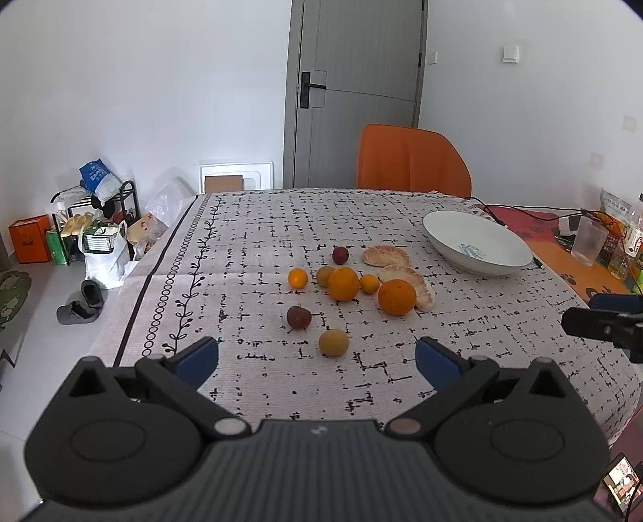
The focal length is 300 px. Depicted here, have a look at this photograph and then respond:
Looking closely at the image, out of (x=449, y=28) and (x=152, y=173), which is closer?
(x=449, y=28)

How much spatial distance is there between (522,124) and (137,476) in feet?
4.715

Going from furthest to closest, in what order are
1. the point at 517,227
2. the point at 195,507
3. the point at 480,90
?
the point at 480,90, the point at 517,227, the point at 195,507

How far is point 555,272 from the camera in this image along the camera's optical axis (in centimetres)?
46.5

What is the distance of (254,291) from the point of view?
355 mm

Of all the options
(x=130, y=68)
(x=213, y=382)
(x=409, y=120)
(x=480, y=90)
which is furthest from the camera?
(x=409, y=120)

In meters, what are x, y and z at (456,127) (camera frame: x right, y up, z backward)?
(0.772, 0.792, -1.417)

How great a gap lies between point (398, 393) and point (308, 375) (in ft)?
0.270

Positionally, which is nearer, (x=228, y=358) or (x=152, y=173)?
(x=228, y=358)

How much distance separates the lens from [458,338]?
30.2 centimetres

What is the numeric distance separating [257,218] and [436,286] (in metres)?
0.335

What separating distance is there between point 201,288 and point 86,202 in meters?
1.878

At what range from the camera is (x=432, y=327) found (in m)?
0.314

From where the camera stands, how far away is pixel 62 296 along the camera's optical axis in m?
1.341

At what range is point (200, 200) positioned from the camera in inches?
24.32

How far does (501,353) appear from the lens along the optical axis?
0.280 meters

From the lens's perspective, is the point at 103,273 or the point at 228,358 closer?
the point at 228,358

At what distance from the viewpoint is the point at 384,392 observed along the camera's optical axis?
242 mm

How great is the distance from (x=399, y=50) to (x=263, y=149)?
113.3 cm

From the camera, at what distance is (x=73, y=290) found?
4.624ft

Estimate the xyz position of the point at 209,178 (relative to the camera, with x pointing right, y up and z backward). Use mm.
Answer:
(-696, 573, -1752)

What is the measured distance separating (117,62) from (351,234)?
1976 millimetres

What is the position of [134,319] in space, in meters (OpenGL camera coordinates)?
(-0.210, -0.058, -0.290)
